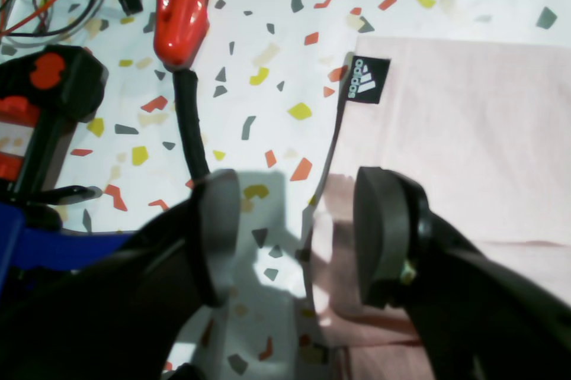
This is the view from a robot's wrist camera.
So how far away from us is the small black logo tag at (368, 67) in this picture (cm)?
16.2 cm
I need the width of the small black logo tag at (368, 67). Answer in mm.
17 mm
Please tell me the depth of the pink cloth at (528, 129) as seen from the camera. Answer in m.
0.150 m
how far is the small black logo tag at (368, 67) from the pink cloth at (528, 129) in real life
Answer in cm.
8.2 cm
